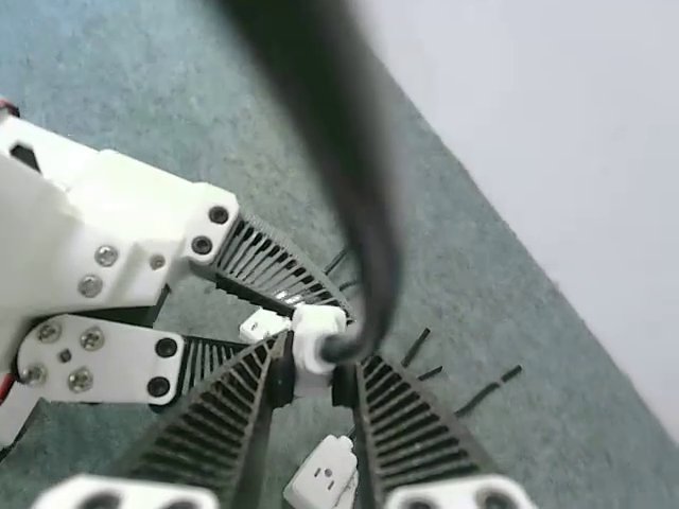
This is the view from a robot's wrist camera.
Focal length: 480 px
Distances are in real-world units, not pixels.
point column 74, row 427 ↔ point column 448, row 277 distance	34.2 cm
point column 448, row 277 compared to point column 74, row 427, nearer	Point column 74, row 427
point column 590, row 467 camera distance	42.9 cm
point column 484, row 312 or point column 272, row 367 farther away	Point column 484, row 312
